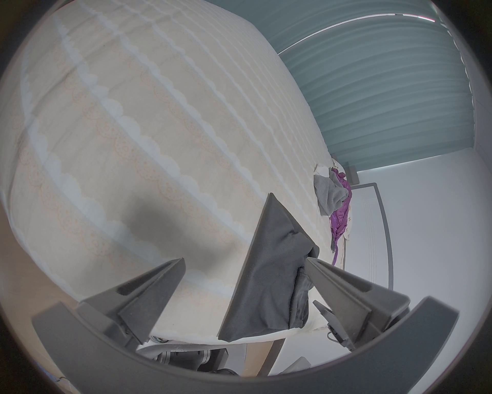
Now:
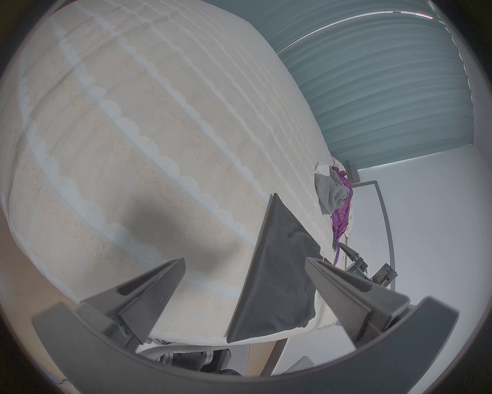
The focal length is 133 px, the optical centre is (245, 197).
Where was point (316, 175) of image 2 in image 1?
[315, 176]
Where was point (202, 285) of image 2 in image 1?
[200, 284]
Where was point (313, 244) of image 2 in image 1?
[311, 245]
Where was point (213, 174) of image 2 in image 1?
[213, 174]
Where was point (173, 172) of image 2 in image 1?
[173, 171]
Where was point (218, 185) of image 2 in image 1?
[217, 184]
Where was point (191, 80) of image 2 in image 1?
[193, 81]
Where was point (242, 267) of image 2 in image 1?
[240, 267]
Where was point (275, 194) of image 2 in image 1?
[271, 193]
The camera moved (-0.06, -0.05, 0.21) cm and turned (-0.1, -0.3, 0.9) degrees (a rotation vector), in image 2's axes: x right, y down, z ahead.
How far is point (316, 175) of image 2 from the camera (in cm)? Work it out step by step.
Match in image 1: (315, 176)
Lens distortion: too large to triangulate
Estimated depth ≈ 48.6 cm
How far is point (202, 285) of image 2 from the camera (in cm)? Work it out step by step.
Match in image 1: (200, 284)
Lens distortion: too large to triangulate
Estimated depth ≈ 12.1 cm
